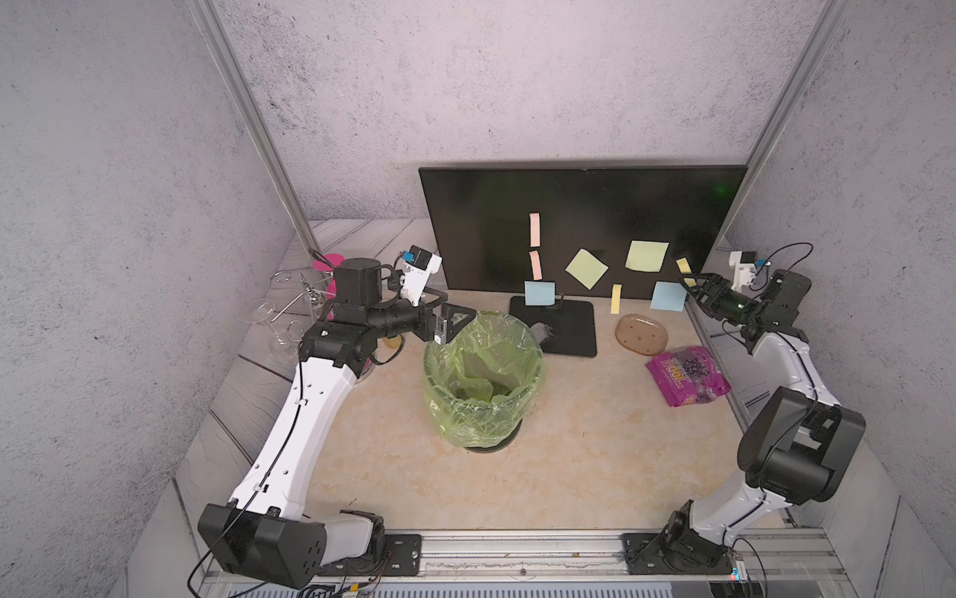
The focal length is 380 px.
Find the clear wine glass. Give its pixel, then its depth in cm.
(262, 310), 80.3 cm
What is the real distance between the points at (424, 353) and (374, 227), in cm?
53.1
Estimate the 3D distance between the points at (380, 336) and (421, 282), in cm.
10.7
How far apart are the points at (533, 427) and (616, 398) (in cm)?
23.4
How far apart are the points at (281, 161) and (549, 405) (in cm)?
91.6
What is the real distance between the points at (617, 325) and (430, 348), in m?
0.61
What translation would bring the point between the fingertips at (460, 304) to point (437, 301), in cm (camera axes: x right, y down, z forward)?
-4.6, -0.5, 2.5
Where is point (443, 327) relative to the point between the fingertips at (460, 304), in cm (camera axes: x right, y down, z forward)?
-2.0, 4.0, -9.5
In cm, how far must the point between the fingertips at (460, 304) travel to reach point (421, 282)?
10.8
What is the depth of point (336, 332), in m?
0.50
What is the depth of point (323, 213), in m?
1.06
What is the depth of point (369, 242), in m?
1.14
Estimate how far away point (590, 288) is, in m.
0.89
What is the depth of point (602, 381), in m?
1.01
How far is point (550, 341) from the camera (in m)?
1.08
